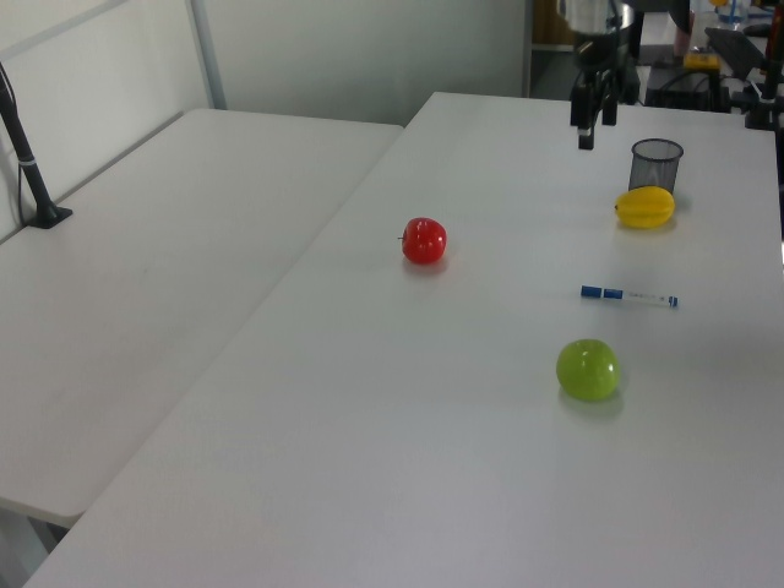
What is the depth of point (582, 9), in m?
0.994
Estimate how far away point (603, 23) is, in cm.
99.2
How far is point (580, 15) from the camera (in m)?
1.002
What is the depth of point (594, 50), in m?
1.023
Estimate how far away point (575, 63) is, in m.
1.059
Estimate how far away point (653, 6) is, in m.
0.878
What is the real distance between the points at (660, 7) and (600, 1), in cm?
11.6
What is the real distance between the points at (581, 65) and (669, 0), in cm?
19.1
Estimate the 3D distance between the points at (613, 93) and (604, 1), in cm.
16.9
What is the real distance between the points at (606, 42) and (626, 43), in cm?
3.6
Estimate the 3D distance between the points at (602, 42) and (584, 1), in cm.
6.0
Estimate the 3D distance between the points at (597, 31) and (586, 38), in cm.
3.1
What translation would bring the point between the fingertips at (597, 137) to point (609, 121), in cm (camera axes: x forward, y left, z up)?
2.3, -2.5, 2.9
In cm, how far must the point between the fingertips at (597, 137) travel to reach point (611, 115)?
4.8
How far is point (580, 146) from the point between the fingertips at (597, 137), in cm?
5.7
